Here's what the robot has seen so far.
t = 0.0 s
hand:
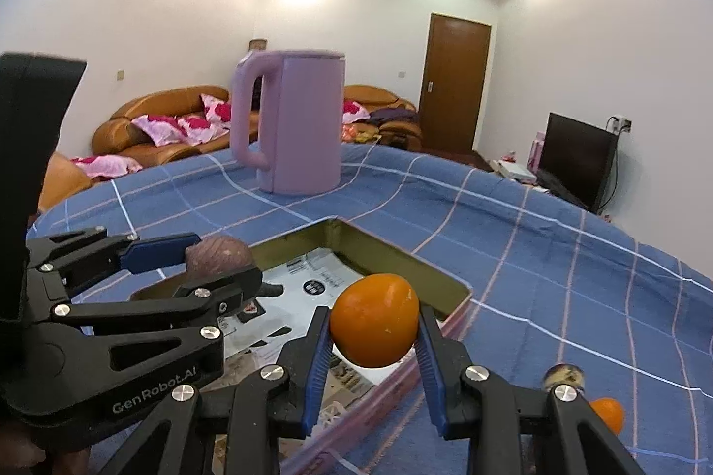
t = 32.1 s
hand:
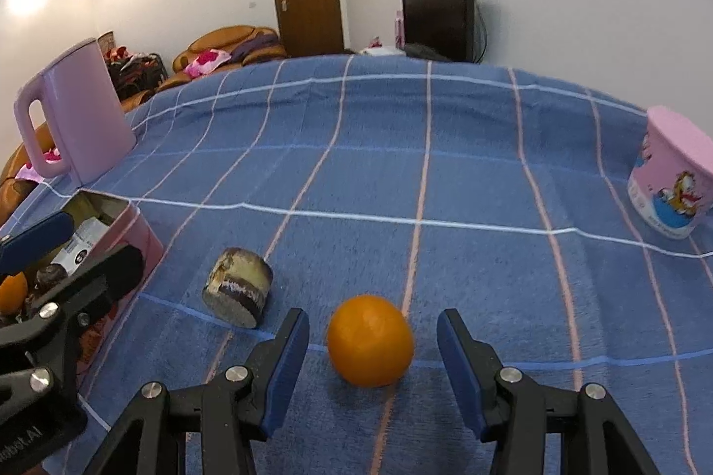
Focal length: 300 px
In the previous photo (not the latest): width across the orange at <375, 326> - 3.2 centimetres
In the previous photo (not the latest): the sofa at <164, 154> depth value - 161.1 centimetres
